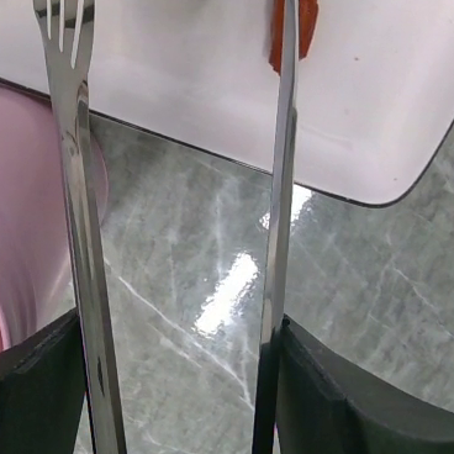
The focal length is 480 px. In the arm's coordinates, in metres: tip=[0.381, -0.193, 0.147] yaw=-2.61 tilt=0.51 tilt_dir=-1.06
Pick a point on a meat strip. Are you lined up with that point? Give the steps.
Meat strip: at (273, 38)
Going straight down, the gripper lands at: (188, 208)
Error right in the image ≈ 0.040 m
Error up in the image ≈ 0.087 m
Image right, in the arm's axes = (cos(yaw), sin(yaw)) = (cos(-2.61), sin(-2.61)) = (-0.862, -0.507)
Image up, in the arm's axes = (-sin(yaw), cos(yaw)) = (0.507, -0.862)
Move = error right · image right + error up · image up = 0.040 · (-0.862, -0.507) + 0.087 · (0.507, -0.862) = (0.010, -0.095) m
Target = tip + move = (0.381, -0.193) + (0.010, -0.095) = (0.391, -0.288) m
Length of the move = √(0.010² + (-0.095)²) = 0.096 m
Lined up (within 0.02 m)? 0.096 ≥ 0.02, so no
